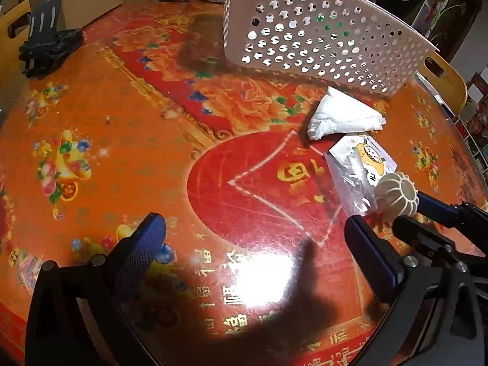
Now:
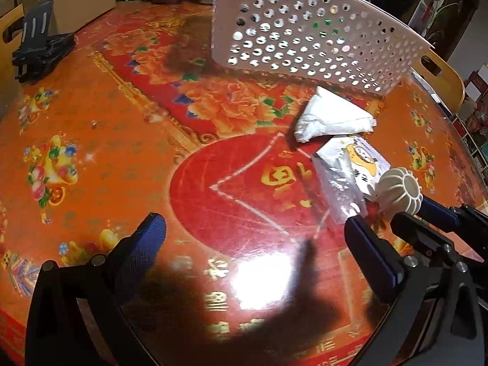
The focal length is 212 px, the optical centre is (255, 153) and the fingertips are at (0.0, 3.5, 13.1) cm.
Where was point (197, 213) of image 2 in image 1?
[215, 207]
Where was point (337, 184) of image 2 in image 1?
[349, 180]
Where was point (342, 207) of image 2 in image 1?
[354, 202]
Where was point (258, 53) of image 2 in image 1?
[271, 53]
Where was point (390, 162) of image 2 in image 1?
[397, 162]
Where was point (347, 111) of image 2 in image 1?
[357, 110]
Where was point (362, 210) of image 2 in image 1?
[372, 206]
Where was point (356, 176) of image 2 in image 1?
[366, 174]
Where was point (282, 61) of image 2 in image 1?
[294, 60]
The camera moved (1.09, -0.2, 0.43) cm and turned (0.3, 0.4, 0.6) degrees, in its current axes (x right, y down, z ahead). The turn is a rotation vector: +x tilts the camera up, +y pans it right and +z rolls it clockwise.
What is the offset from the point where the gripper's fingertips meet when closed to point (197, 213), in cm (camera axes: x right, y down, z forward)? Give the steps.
In image 1: (215, 207)
Lens distortion: too large to triangulate
Depth by eye ≈ 13.0 cm
Right of the camera ≈ -3.7 cm
Down from the camera ≈ 3.9 cm
Offset = (right, down, depth) - fingertips = (-3.7, 3.9, 13.0) - (0.0, 3.5, 13.1) = (-3.7, 0.4, -0.1) cm
Between the fingers? maybe
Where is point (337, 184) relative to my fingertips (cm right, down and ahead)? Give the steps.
In image 1: (349, 180)
Lens distortion: too large to triangulate
Depth by eye ≈ 15.7 cm
Right of the camera ≈ 6.5 cm
Down from the camera ≈ 2.5 cm
Offset = (right, down, depth) - fingertips = (6.5, 2.5, 15.7) - (0.0, 3.5, 13.1) = (6.5, -1.0, 2.6) cm
Between the fingers? no
